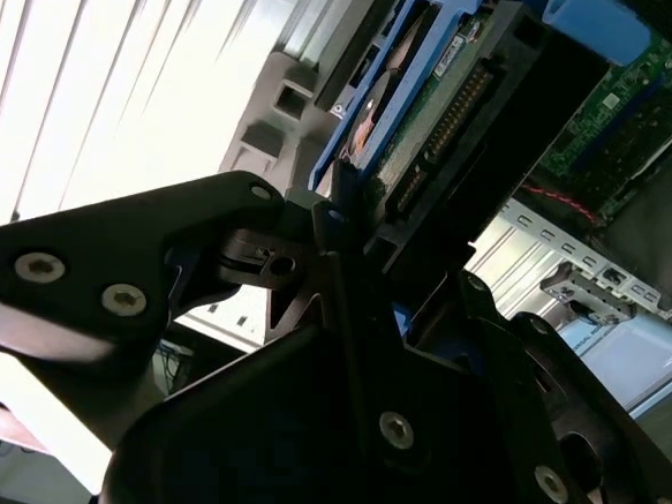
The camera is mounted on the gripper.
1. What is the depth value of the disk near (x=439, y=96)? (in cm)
11.7 cm
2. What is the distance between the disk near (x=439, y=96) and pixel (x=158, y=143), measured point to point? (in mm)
410 mm
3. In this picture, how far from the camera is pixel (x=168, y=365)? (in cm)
150.8 cm
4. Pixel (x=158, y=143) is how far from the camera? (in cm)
46.4 cm
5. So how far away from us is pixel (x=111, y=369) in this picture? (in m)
0.070 m
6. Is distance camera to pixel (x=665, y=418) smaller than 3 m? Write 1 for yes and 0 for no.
1
